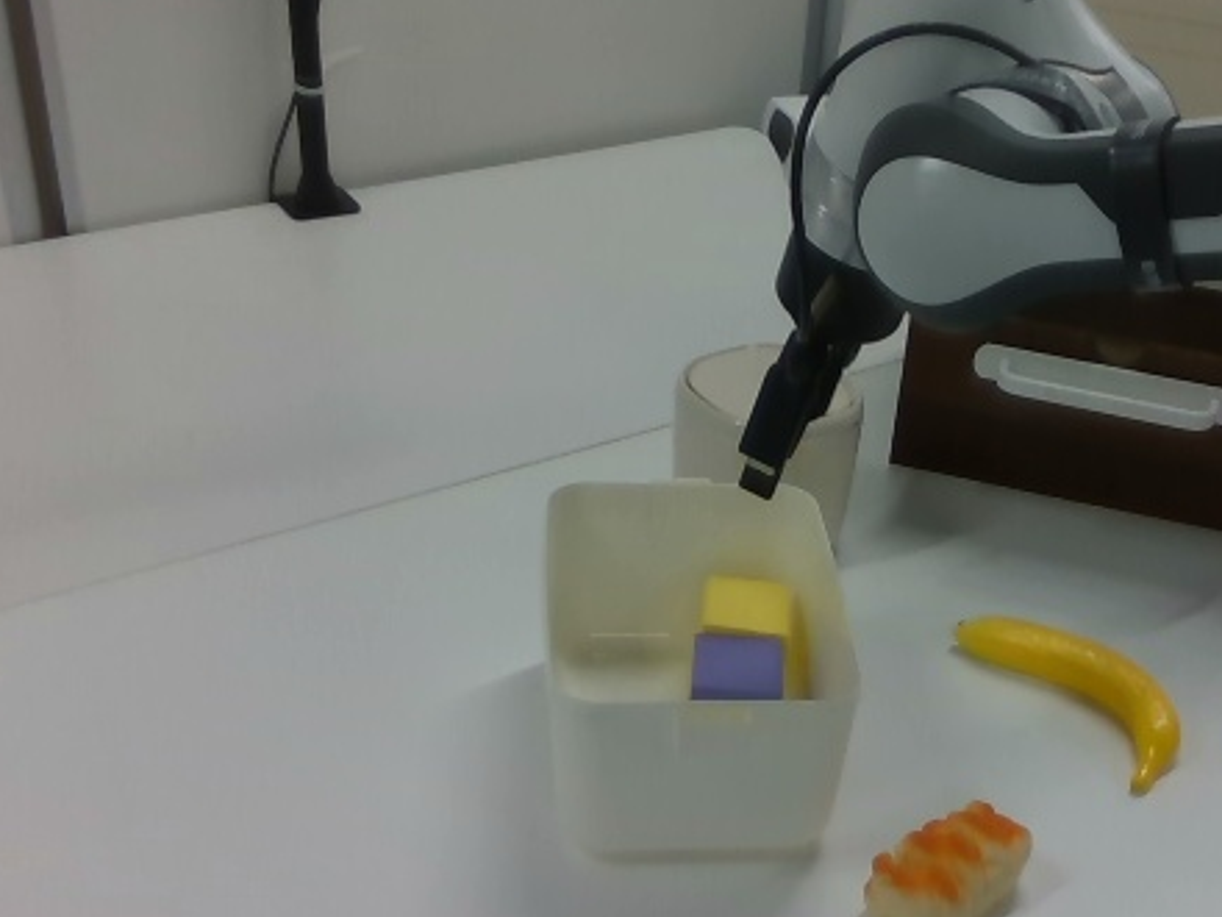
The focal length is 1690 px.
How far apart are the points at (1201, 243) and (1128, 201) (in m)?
0.033
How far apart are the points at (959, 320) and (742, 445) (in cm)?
21.7
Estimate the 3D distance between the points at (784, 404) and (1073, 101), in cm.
24.0
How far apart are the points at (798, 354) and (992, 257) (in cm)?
23.4
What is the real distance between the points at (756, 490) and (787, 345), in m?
0.086
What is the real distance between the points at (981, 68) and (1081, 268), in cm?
14.8
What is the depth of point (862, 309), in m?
0.900
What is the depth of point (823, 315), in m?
0.905
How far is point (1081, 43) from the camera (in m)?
0.769
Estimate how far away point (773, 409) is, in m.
0.920
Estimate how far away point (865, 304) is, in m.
0.897
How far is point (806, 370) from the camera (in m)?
0.919
